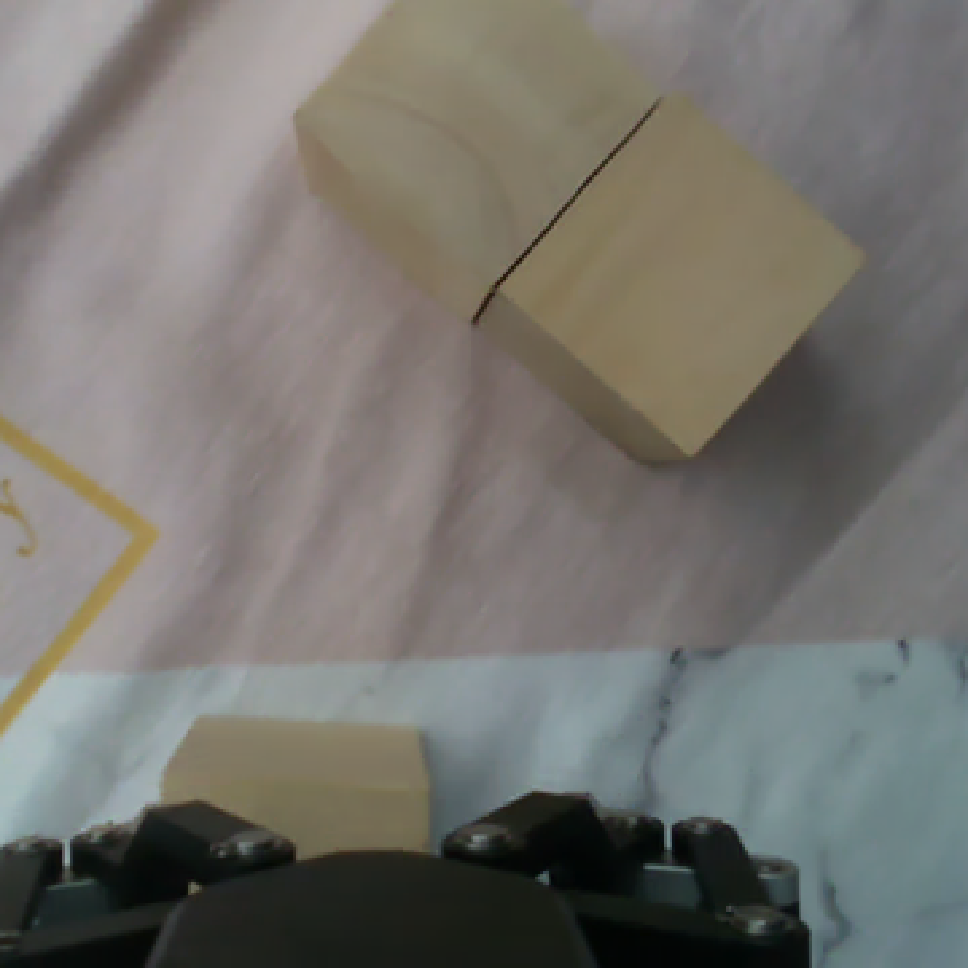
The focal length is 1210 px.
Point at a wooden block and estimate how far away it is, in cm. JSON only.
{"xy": [689, 267], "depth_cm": 27.4}
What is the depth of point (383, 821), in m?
0.270
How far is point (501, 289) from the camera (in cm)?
27.5
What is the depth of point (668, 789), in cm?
33.2
